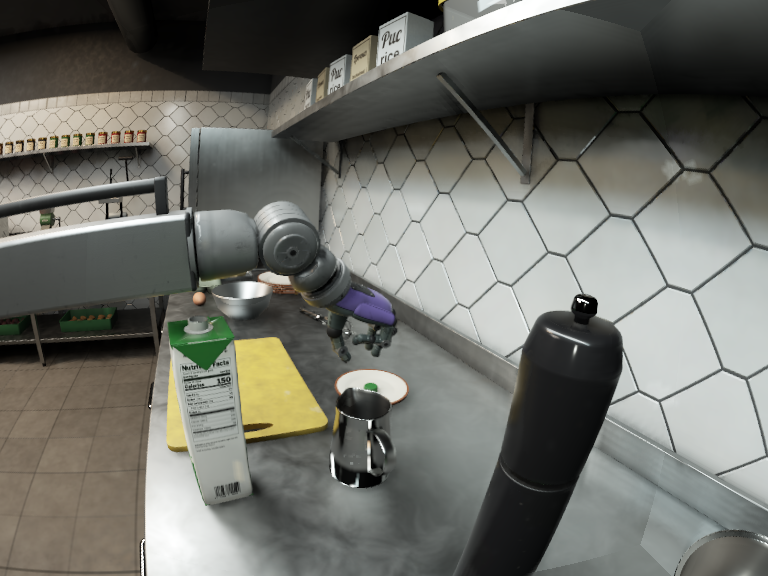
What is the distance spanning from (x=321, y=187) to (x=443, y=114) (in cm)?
98.7

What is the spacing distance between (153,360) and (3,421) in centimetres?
126.2

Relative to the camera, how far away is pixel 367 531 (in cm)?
37.8

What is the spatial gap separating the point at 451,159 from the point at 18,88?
3.68m

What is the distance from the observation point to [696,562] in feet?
0.71

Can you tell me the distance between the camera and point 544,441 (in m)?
0.17

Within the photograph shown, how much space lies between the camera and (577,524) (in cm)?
37.6

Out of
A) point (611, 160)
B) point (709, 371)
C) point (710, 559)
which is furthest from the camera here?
point (611, 160)

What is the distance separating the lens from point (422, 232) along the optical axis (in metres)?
1.01

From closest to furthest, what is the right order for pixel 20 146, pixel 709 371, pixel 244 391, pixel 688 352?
pixel 709 371
pixel 688 352
pixel 244 391
pixel 20 146

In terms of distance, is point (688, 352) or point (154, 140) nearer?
point (688, 352)

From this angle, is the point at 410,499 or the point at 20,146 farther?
the point at 20,146

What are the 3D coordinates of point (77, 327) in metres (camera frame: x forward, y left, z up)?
(2.207, 2.320, -0.299)

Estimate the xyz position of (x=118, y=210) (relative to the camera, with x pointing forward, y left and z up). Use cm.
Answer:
(260.4, 223.2, 65.2)

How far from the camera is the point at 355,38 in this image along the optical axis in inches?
41.23

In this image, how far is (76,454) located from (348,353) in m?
1.87

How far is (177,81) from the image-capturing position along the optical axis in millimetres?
2540

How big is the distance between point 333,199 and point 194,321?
1295 mm

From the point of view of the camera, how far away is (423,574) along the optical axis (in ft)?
1.05

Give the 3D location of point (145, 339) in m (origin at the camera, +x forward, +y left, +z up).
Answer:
(2.770, 2.029, -0.438)

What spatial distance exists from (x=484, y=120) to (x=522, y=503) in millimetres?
584

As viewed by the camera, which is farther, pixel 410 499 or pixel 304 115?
pixel 304 115

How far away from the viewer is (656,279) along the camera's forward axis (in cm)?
45.6
